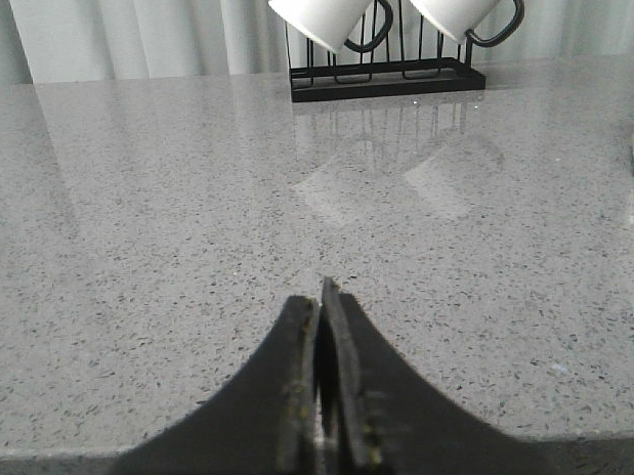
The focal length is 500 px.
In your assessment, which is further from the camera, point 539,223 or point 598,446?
point 539,223

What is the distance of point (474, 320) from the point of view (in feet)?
0.75

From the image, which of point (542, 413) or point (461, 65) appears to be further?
point (461, 65)

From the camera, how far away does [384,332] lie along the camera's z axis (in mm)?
230

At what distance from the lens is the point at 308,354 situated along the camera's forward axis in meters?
0.09

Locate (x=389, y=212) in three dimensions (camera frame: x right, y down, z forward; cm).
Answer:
(4.7, -1.6, 32.4)

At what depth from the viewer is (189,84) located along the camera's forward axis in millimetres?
678

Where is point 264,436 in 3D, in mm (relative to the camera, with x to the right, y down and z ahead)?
(-6, 25, 64)

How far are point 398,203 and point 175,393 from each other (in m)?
0.19

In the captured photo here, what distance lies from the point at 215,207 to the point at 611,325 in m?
0.24

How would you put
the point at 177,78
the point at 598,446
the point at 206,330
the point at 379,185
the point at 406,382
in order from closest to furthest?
1. the point at 406,382
2. the point at 598,446
3. the point at 206,330
4. the point at 379,185
5. the point at 177,78

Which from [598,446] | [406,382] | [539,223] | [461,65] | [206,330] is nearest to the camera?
[406,382]

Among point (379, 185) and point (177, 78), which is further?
point (177, 78)

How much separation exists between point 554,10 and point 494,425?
71.6 centimetres

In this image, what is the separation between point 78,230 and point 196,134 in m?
0.20

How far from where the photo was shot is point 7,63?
0.74 meters

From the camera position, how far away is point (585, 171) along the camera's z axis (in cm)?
36.4

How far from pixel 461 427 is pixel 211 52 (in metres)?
0.77

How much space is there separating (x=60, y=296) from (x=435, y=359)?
0.623 feet

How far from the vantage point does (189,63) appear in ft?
2.46

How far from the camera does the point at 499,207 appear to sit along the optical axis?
0.32 meters

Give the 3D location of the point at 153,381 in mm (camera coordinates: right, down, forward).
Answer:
(-66, 58, 208)

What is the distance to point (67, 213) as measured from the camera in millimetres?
350
